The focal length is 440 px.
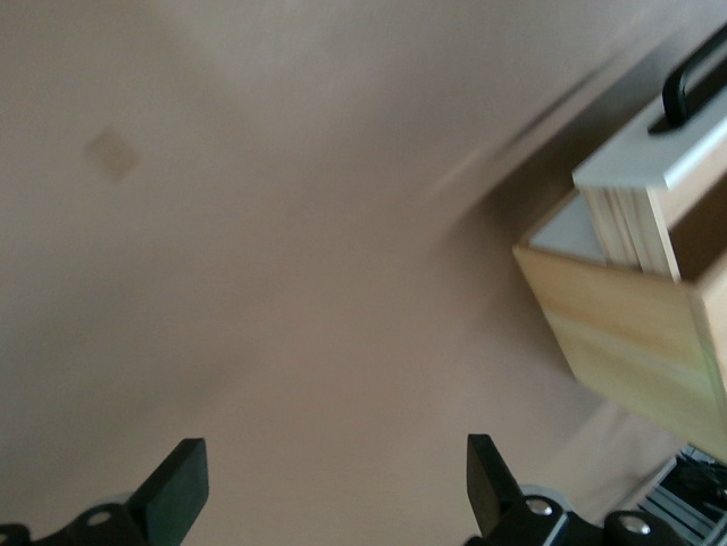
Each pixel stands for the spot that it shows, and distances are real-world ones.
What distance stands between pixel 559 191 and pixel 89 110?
468 millimetres

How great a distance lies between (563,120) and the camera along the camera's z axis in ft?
1.598

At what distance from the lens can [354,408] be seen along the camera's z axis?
18.43 inches

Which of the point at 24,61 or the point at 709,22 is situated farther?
the point at 709,22

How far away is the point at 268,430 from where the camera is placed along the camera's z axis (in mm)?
431

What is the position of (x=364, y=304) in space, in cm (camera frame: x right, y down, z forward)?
(-0.3, 2.6, 44.0)

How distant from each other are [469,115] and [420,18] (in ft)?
0.326

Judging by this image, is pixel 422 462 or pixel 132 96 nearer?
pixel 132 96

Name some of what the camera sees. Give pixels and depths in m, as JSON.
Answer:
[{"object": "drawer", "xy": [642, 171], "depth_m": 0.314}]

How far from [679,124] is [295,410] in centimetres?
40.9

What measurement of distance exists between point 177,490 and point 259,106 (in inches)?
11.95

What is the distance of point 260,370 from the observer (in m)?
0.412

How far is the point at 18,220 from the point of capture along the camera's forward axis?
1.006 ft

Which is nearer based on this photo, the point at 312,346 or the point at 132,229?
the point at 132,229

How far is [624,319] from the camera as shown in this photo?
0.421 m

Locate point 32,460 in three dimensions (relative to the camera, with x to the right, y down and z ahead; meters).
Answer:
(-0.267, 0.145, 0.349)

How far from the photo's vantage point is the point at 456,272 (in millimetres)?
478

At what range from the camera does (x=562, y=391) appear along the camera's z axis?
0.610 meters
